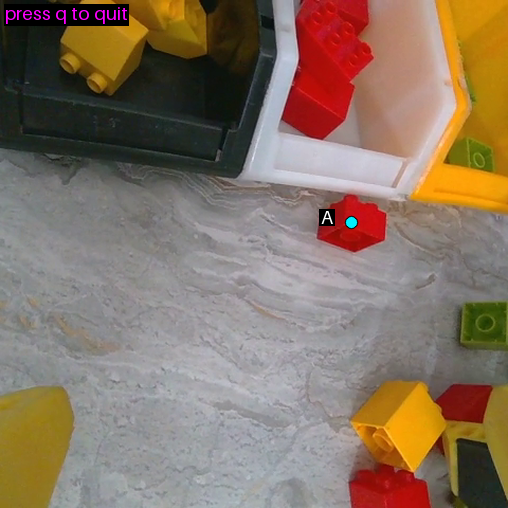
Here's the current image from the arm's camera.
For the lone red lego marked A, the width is 0.044 meters.
